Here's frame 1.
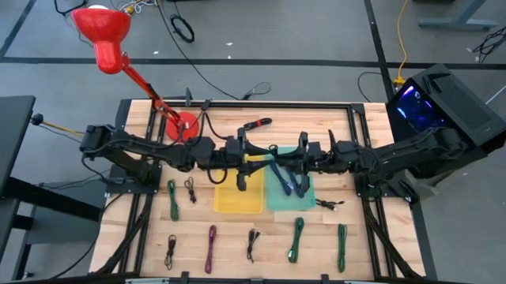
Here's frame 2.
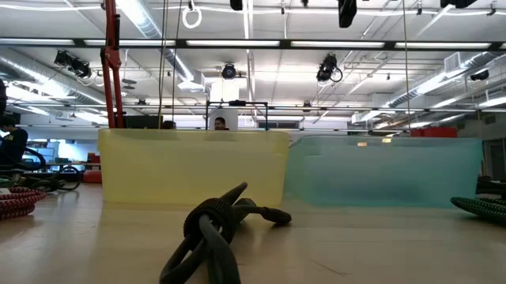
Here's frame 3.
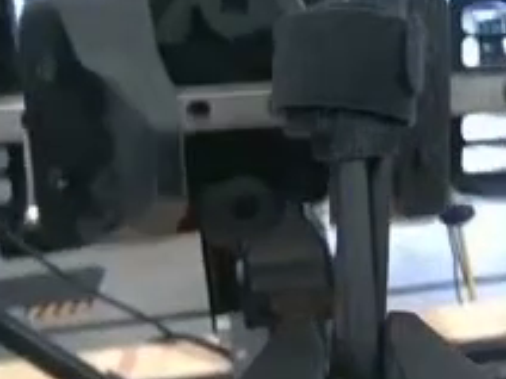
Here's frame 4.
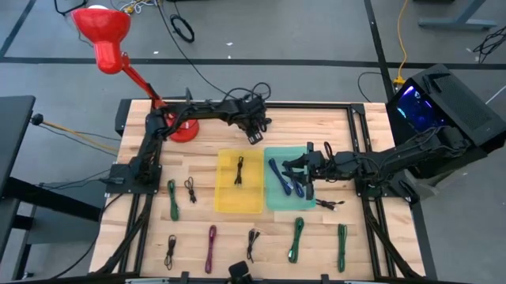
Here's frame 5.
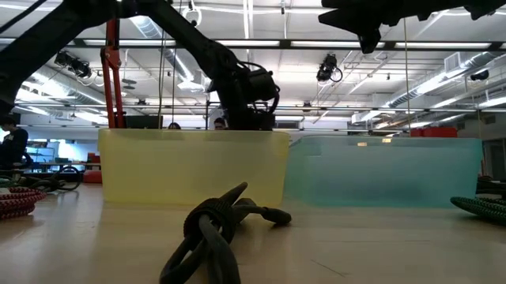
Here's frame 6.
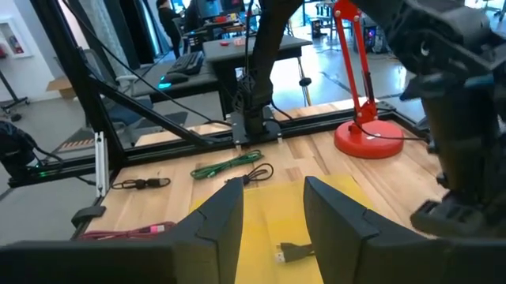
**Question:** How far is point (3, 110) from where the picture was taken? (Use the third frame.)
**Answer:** around 19.1 centimeters

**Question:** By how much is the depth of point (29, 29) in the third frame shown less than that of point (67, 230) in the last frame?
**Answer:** 32.9 centimeters

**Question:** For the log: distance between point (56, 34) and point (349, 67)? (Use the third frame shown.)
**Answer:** around 9.7 centimeters

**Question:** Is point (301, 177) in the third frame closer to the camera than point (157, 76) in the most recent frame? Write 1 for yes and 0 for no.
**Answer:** 1

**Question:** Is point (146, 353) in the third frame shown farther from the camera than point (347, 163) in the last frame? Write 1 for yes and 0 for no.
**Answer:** 1

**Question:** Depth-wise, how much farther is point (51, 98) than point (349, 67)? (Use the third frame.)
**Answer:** around 8.0 centimeters

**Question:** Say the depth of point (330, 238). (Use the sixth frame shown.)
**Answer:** around 7.9 centimeters

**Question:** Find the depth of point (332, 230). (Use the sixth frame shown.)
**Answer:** around 7.7 centimeters

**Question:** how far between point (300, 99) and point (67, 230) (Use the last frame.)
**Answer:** around 280.2 centimeters

